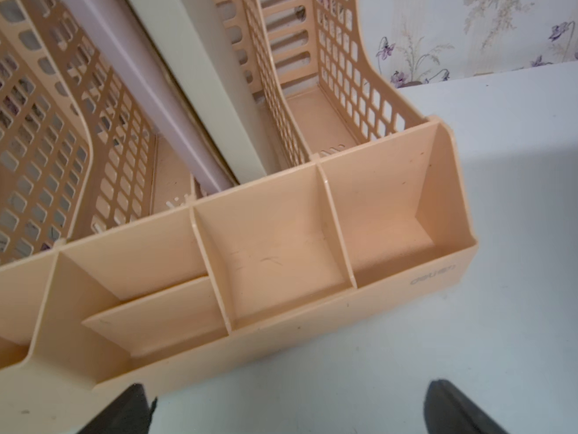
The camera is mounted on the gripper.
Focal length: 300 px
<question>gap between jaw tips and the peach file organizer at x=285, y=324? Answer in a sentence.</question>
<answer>The separation between the fingertips and the peach file organizer at x=285, y=324 measures 8.5 cm.</answer>
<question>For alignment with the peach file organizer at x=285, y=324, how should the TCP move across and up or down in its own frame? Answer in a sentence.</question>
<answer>The alignment correction needed for the peach file organizer at x=285, y=324 in the gripper's frame is 0.3 cm left and 4.2 cm down.</answer>
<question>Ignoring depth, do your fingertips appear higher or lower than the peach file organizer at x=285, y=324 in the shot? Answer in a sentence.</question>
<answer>The fingertips are lower in the shot.</answer>
